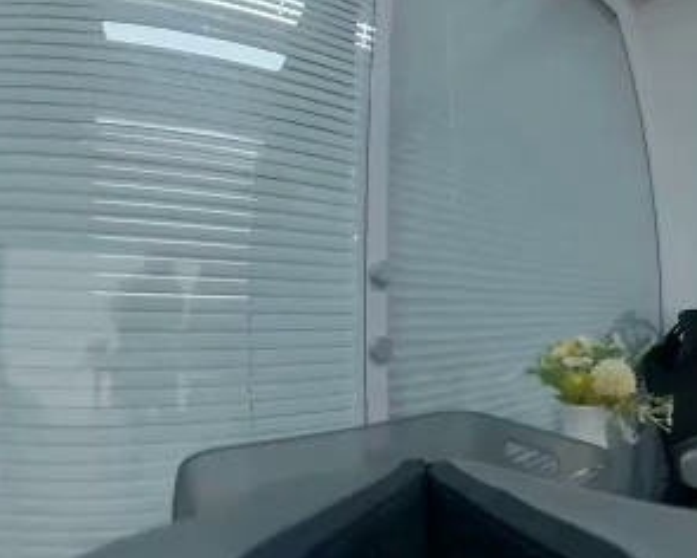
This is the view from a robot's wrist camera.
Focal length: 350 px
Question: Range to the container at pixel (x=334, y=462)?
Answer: around 0.394 metres

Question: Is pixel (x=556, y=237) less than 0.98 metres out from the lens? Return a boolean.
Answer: true

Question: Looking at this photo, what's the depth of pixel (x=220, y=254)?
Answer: around 0.449 metres

